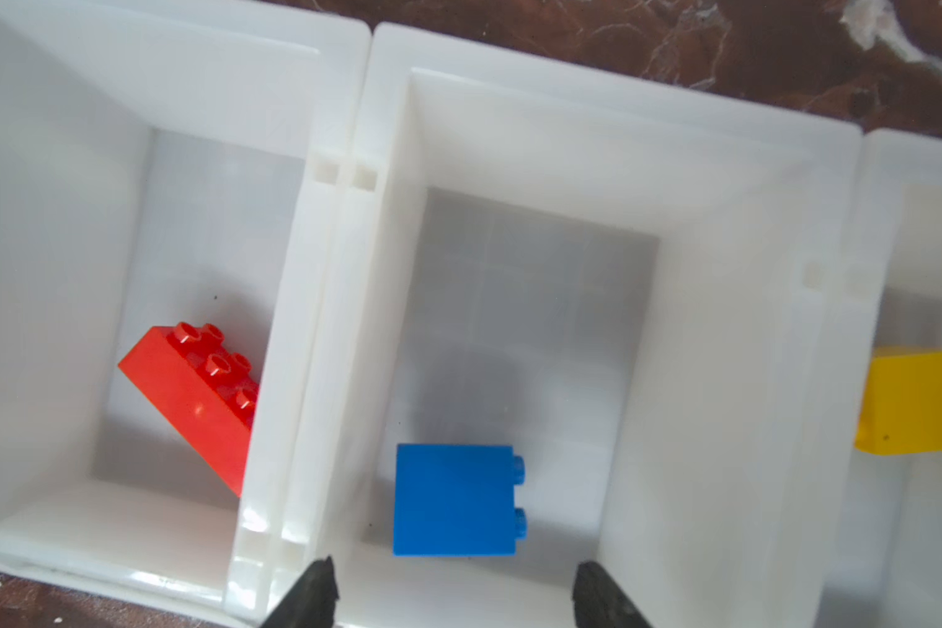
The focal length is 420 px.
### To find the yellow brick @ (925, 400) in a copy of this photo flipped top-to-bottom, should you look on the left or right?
right

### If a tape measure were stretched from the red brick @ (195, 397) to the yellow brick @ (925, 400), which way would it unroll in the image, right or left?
right

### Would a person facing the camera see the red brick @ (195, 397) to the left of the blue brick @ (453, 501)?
no

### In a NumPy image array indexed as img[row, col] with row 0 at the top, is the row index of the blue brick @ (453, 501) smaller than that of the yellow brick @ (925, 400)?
no

